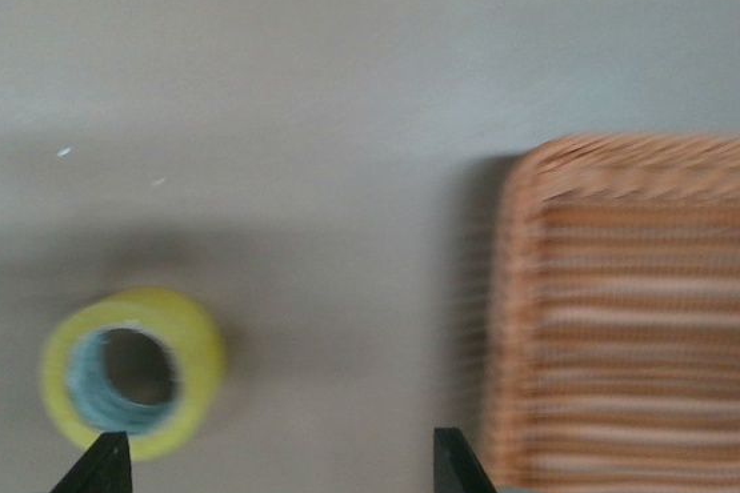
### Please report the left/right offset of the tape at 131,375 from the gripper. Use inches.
left by 4.5 in

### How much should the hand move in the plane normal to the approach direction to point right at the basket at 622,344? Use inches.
right by 8.4 in; down by 0.9 in

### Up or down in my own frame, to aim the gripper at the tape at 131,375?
down

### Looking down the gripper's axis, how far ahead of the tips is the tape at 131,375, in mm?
185 mm

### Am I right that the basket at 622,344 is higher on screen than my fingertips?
yes

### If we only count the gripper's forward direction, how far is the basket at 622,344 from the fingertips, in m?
0.171 m

